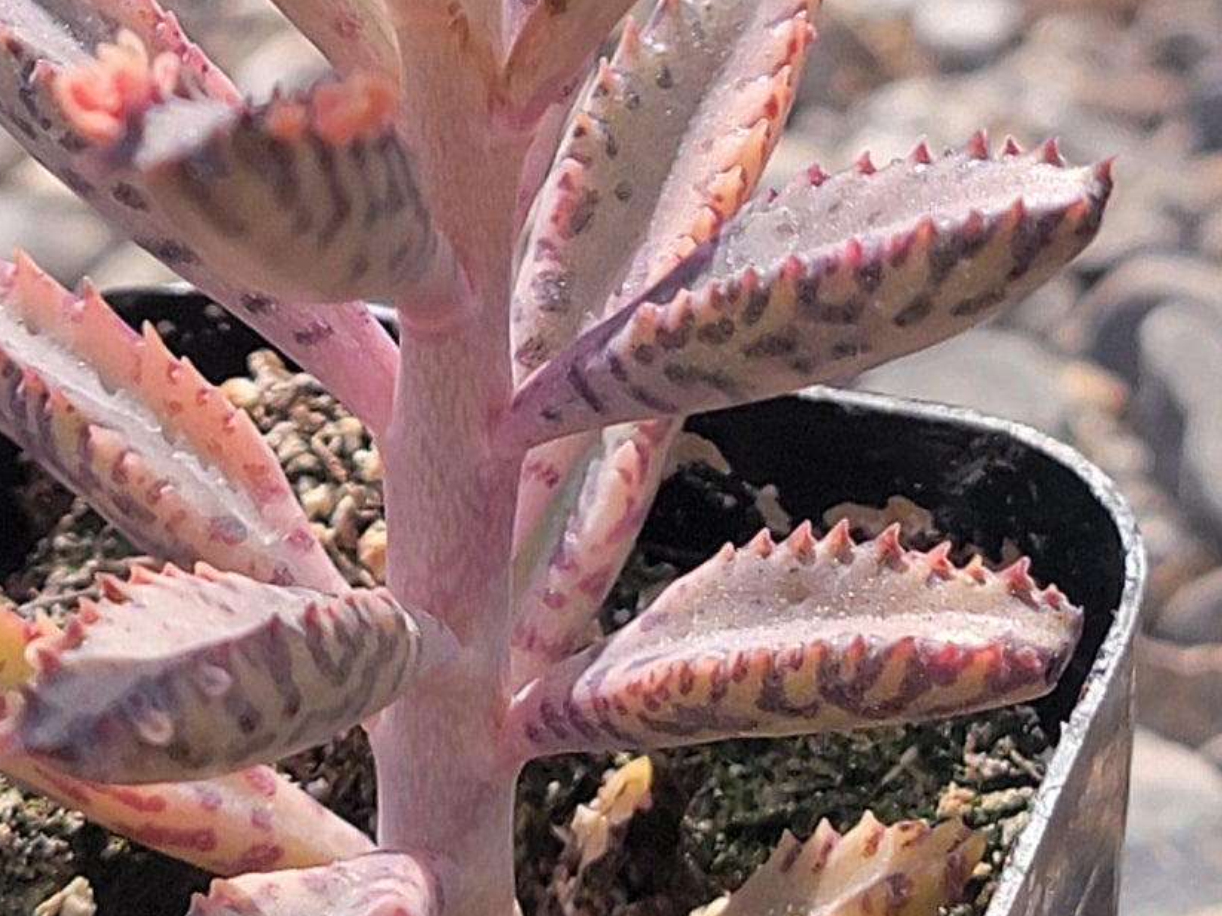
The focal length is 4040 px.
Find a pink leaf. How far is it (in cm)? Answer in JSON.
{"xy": [823, 287], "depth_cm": 18.1}
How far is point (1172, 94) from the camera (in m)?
0.437
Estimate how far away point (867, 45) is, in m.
0.449
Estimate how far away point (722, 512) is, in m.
0.241
